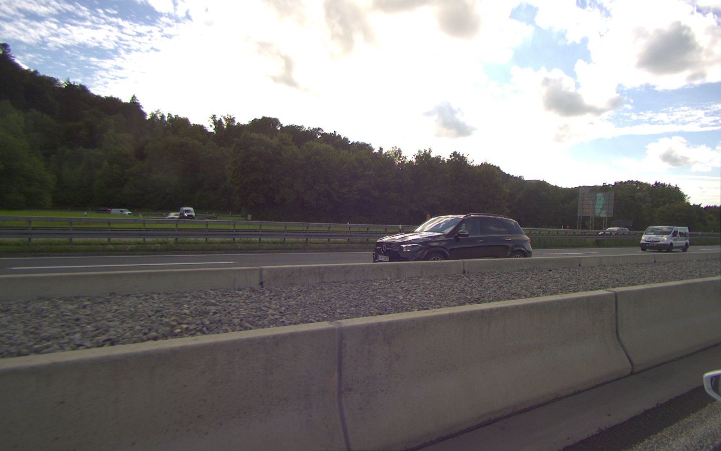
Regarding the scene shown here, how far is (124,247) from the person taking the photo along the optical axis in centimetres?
1589

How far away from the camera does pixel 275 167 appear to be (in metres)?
51.8

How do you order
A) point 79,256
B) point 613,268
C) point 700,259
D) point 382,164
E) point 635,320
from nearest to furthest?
point 635,320
point 613,268
point 700,259
point 79,256
point 382,164

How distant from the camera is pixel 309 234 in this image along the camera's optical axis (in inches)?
817

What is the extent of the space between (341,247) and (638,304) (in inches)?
675

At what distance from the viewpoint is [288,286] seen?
449cm

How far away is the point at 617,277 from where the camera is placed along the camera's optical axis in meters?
6.38

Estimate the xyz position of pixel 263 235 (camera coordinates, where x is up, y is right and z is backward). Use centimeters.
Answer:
(-38, -529, -1959)

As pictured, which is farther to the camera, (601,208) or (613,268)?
(601,208)

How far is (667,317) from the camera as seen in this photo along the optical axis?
16.1 feet

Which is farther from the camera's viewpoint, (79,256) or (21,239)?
(21,239)

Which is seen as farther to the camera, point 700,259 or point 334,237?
point 334,237

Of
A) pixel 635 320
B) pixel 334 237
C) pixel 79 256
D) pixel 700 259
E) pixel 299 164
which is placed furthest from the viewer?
pixel 299 164

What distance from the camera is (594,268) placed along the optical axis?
7.37m

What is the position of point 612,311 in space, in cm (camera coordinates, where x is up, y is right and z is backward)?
(-92, 285, -423)

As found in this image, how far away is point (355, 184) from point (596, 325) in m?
50.5

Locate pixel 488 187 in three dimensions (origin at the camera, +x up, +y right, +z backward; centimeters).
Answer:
(627, 2004, -5904)

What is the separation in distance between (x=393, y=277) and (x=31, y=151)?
83.0m

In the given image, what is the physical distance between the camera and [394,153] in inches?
2240

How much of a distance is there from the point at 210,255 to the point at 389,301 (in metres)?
12.4

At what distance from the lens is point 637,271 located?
7.14 m

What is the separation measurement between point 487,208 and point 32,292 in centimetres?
5918

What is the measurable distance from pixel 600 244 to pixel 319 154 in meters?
36.3
